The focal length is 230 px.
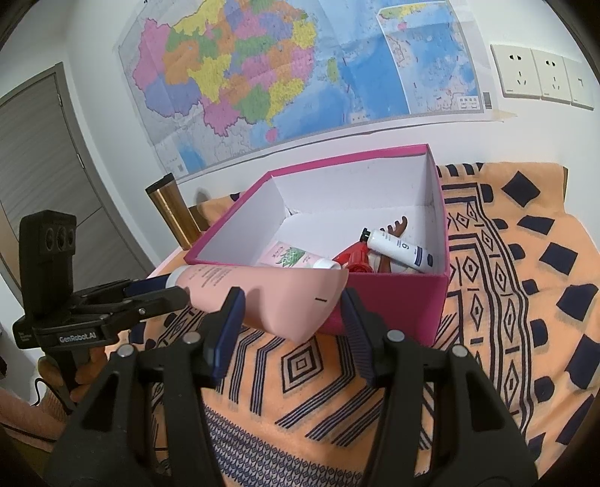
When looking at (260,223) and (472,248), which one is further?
(260,223)

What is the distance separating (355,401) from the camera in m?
0.16

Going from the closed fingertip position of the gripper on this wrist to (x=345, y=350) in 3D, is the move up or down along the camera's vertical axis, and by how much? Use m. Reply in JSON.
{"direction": "down", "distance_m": 0.080}

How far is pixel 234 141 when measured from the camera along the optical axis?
0.50 m

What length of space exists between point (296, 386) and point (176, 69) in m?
0.70

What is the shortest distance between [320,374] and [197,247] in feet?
0.73

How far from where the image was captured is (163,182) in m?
0.49

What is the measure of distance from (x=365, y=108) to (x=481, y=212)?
25.7 cm

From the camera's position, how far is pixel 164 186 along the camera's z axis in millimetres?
487

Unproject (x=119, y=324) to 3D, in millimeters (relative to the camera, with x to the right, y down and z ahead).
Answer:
(-113, 59, 113)

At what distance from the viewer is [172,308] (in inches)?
6.09

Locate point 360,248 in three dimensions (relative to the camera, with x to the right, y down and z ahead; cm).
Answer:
(8.7, 1.6, 28.0)

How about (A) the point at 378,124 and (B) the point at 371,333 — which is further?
(A) the point at 378,124

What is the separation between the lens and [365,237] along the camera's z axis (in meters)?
0.26

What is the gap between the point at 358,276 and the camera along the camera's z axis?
0.496 ft

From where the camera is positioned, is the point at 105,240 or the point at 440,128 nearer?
the point at 440,128

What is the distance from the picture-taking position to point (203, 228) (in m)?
0.70

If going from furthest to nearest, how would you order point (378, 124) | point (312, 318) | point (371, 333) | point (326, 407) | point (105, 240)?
point (105, 240), point (378, 124), point (326, 407), point (312, 318), point (371, 333)

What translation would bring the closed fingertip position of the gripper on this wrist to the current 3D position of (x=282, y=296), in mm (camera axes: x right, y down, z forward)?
(-6, -2, -2)

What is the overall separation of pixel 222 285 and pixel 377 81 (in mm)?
362

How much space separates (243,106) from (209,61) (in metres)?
0.15

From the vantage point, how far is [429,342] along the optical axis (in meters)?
0.17

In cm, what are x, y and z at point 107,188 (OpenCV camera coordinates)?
(-113.4, -28.6, 106.9)

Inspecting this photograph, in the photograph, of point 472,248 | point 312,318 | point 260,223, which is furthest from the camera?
point 260,223

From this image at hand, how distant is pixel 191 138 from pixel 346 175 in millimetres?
455

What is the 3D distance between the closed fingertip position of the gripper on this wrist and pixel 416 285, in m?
0.08

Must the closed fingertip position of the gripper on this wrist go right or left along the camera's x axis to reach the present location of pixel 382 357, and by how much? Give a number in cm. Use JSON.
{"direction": "right", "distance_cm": 3.1}
